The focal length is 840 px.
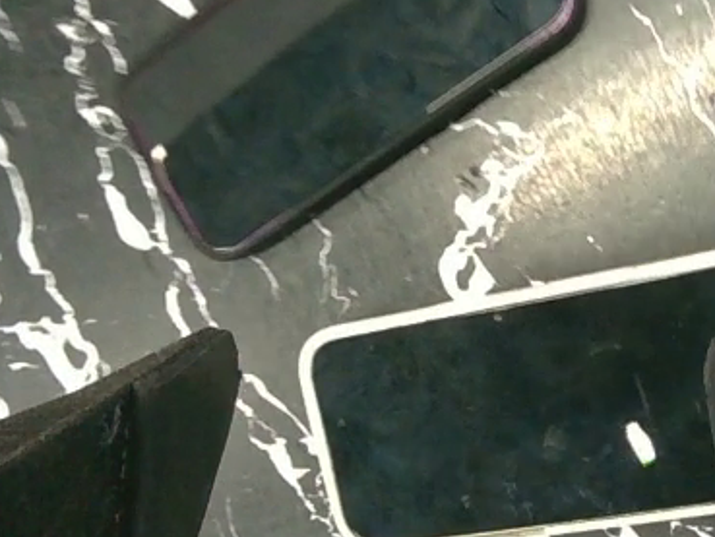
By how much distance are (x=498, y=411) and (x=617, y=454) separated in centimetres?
3.8

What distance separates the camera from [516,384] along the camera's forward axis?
0.821 ft

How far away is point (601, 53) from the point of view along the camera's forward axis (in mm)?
242

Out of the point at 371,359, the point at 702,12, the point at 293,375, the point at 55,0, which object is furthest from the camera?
the point at 55,0

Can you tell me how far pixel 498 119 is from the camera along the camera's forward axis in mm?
257

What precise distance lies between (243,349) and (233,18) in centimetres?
11.0

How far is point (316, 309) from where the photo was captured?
28.8 cm

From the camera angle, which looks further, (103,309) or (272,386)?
(103,309)

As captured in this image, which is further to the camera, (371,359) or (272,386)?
(272,386)

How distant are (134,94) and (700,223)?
0.190 metres

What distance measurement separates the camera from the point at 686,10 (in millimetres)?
231

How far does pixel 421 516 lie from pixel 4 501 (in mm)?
195

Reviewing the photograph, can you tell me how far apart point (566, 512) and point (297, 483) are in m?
0.096

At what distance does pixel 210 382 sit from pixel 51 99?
0.211 metres

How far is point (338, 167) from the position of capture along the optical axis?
0.886 feet

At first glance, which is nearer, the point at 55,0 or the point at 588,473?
the point at 588,473

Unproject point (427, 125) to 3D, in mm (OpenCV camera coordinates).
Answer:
(22, -44, 259)

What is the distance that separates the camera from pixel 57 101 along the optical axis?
0.321m

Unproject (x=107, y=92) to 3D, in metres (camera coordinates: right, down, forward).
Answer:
(-0.085, -0.062, 0.312)

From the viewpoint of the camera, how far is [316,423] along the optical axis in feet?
0.912

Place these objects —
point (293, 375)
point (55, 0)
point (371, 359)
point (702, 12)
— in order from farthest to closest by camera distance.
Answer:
1. point (55, 0)
2. point (293, 375)
3. point (371, 359)
4. point (702, 12)

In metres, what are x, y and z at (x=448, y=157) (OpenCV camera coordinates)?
(0.029, -0.035, 0.265)

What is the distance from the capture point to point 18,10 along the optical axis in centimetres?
32.3
